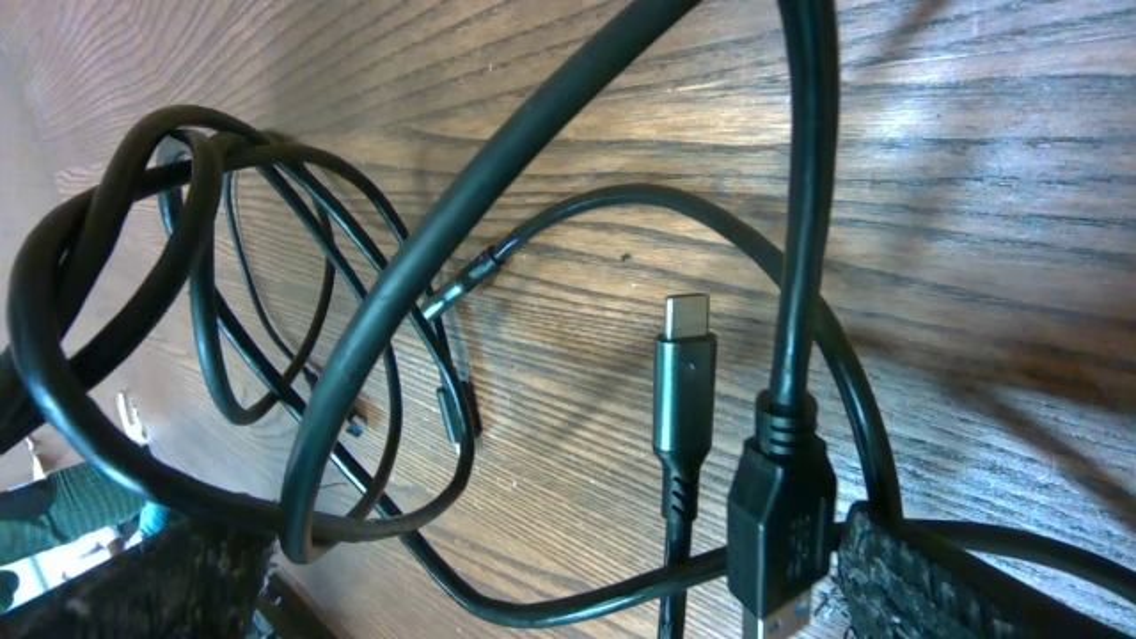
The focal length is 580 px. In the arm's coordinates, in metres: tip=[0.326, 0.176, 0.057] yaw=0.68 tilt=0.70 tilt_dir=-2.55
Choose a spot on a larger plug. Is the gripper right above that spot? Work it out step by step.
Larger plug: at (778, 515)
Going straight down, the gripper lands at: (736, 383)
Offset right in the picture ≈ 0.029 m
Offset up in the picture ≈ 0.009 m, after correcting for the viewing angle (in raw pixels, the point is below the landing spot)
Picture right, in the arm's axes = (cos(yaw), sin(yaw)) = (cos(0.68), sin(0.68)) = (0.778, 0.629)
Picture up, in the arm's axes = (-sin(yaw), cos(yaw)) = (-0.629, 0.778)
Move = offset right × picture right + offset up × picture up = 0.029 × (0.778, 0.629) + 0.009 × (-0.629, 0.778) = (0.017, 0.025) m
New position = tip + move = (0.326, 0.176) + (0.017, 0.025) = (0.343, 0.201) m
Distance to move = √(0.017² + 0.025²) = 0.030 m
Lined up (within 0.02 m)? 0.030 ≥ 0.02, so no
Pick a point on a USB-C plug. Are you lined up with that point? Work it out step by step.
USB-C plug: at (684, 364)
Going straight down, the gripper lands at: (736, 383)
Offset right in the picture ≈ 0.007 m, after correcting for the viewing angle (in raw pixels, the point is left of the landing spot)
Offset up in the picture ≈ 0.023 m
Picture right, in the arm's axes = (cos(yaw), sin(yaw)) = (cos(0.68), sin(0.68)) = (0.778, 0.629)
Picture up, in the arm's axes = (-sin(yaw), cos(yaw)) = (-0.629, 0.778)
Move = offset right × picture right + offset up × picture up = 0.007 × (0.778, 0.629) + 0.023 × (-0.629, 0.778) = (-0.009, 0.022) m
New position = tip + move = (0.326, 0.176) + (-0.009, 0.022) = (0.317, 0.198) m
Distance to move = √((-0.009)² + 0.022²) = 0.024 m
Lined up (within 0.02 m)? 0.024 ≥ 0.02, so no
